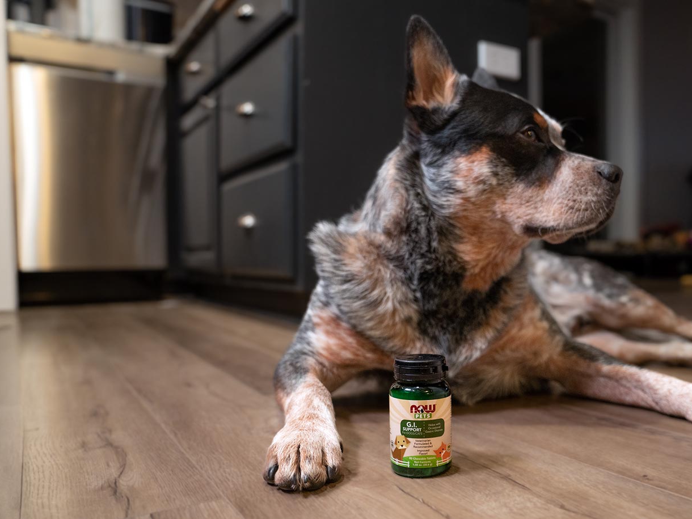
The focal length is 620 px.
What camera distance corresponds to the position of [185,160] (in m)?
4.00

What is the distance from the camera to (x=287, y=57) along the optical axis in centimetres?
236

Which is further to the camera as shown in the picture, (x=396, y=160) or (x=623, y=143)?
(x=623, y=143)

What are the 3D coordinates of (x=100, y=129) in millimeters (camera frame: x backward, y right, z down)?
(-3929, -1349, -745)

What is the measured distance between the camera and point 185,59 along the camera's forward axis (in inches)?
152

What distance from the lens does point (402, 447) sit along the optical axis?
0.85 meters

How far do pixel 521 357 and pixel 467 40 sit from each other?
1.51 meters

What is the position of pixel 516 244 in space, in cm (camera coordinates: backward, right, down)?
(-119, 34, -3)

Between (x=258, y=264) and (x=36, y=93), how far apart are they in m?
1.81

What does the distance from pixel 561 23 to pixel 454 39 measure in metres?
0.91

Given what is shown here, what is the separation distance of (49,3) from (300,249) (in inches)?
95.5

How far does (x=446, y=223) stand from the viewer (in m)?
1.15

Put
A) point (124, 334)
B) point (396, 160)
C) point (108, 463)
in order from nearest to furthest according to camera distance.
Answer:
point (108, 463), point (396, 160), point (124, 334)

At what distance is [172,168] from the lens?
4206 mm

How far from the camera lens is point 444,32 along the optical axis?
7.51 feet

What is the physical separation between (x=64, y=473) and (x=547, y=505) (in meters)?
0.67

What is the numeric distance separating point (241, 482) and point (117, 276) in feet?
11.5

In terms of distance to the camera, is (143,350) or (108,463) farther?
(143,350)

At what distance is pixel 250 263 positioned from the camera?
9.52ft

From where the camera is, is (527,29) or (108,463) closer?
(108,463)

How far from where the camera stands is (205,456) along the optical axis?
101 cm

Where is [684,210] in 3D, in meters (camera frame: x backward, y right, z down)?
(-6.83, 4.06, -0.60)

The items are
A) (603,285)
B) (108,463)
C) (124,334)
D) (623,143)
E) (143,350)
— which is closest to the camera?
(108,463)
